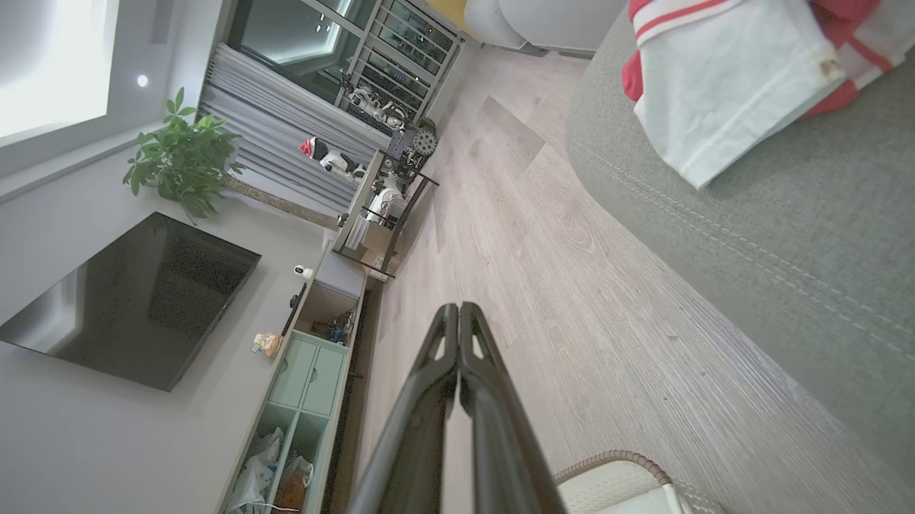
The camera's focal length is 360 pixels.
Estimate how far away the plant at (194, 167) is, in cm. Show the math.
Physical size ≈ 71.7 cm
Endpoints: (147, 133), (222, 188)
Size in the image = √((222 - 147)² + (188 - 133)²) = 93 px
Depth = focal length × physical size / size in the image = 360 × 71.7 / 93 = 277.5 cm
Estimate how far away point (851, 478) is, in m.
0.332
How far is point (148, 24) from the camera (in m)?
2.811
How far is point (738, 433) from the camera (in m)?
0.434
